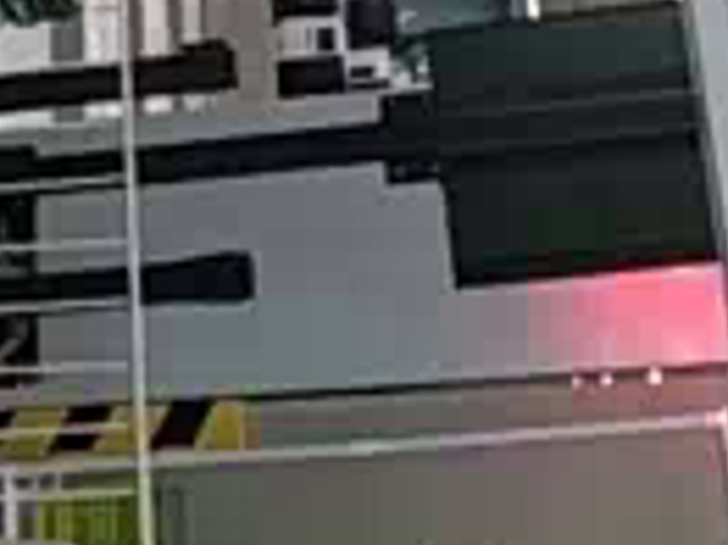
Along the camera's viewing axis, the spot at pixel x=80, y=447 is 2.18m out.
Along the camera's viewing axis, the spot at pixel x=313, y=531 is 2.15m out.
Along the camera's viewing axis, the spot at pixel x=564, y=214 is 1.51m out.
